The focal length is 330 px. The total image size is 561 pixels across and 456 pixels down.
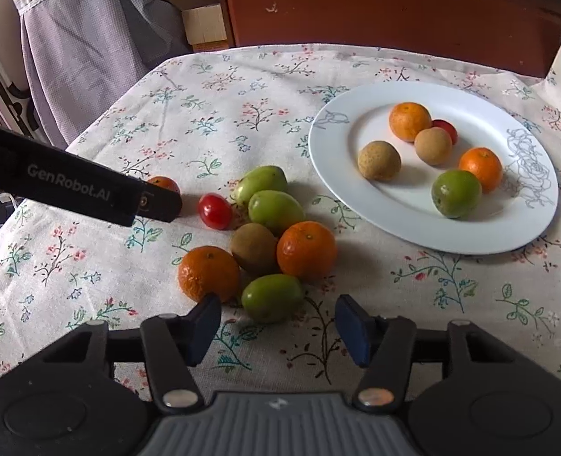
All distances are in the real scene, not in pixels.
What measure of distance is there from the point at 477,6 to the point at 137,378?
45.4 centimetres

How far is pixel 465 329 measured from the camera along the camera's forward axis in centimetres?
8.0

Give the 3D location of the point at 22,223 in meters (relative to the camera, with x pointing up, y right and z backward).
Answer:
(0.003, -0.238, -0.240)

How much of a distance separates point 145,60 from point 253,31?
0.27m

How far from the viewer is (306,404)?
0.06 metres

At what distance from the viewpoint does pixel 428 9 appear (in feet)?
0.95

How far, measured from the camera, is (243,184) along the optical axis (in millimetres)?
210

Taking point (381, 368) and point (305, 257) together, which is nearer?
point (381, 368)

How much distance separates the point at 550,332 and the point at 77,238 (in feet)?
1.07

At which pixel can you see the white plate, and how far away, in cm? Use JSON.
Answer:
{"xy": [416, 231], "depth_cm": 18.2}

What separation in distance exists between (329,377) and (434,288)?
0.07 meters

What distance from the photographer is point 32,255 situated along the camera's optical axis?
0.22 metres

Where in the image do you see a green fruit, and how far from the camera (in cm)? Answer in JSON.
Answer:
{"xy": [272, 297], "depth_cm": 15.6}

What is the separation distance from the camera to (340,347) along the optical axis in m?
0.15

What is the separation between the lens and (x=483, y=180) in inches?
7.49

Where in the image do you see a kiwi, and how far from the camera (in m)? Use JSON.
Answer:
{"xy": [254, 248], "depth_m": 0.178}

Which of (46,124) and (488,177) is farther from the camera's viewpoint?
(46,124)

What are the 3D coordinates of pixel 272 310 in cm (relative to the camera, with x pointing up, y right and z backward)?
(-4.0, -0.4, -15.6)

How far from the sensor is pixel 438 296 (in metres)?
0.16

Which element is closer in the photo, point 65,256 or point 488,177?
point 488,177
